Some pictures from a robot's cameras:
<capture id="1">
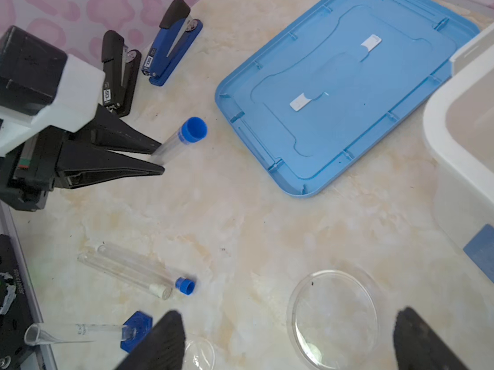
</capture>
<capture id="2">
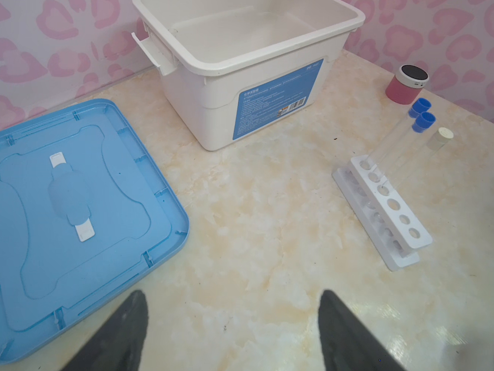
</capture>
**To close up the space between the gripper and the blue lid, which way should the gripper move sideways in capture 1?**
right

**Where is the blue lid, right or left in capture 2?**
left

